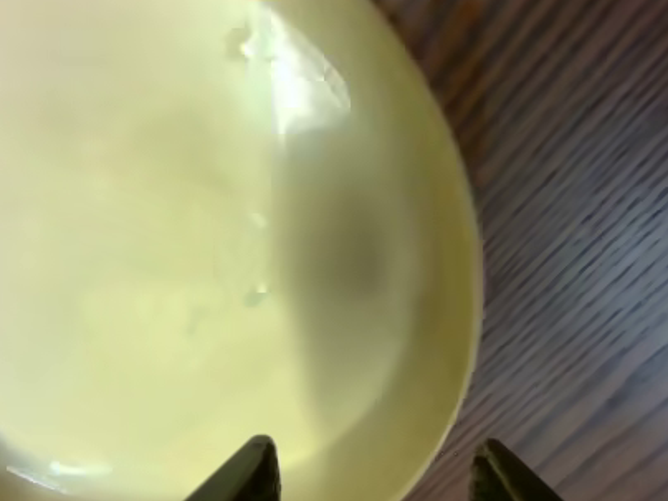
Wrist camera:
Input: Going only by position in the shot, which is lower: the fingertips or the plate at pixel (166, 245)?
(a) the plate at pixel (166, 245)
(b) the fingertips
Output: (b) the fingertips
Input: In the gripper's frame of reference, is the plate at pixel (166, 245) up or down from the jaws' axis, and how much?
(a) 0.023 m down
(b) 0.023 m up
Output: (b) 0.023 m up
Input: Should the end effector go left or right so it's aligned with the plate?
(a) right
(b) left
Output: (b) left
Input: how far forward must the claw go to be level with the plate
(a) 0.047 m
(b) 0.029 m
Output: (a) 0.047 m
